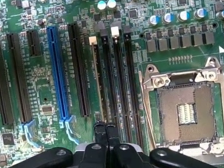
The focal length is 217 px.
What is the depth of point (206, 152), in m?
0.203
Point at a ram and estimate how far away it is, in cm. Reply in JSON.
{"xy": [98, 82], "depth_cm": 21.0}
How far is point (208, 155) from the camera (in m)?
0.202
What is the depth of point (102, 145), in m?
0.115
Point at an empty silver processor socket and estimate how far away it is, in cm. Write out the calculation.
Location: (185, 112)
Endpoints: (182, 71), (190, 152)
Apparent size = √((190 − 182)² + (152 − 71)²) = 81 px
True size ≈ 7.9 cm
Distance from the camera = focal length × true size ÷ apparent size = 217 × 7.9 ÷ 81 = 21.2 cm
